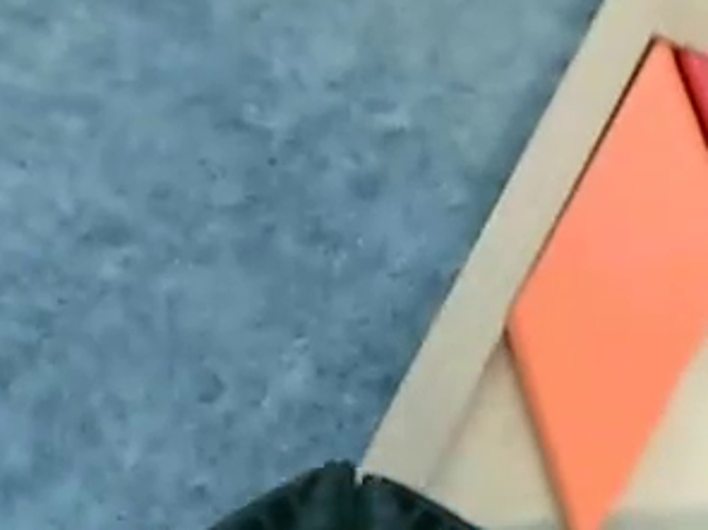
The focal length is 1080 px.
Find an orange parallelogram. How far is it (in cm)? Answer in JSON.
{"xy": [622, 293], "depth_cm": 15.2}
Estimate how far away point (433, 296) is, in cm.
16.6
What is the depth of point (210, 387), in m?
0.169
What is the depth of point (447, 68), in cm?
17.4
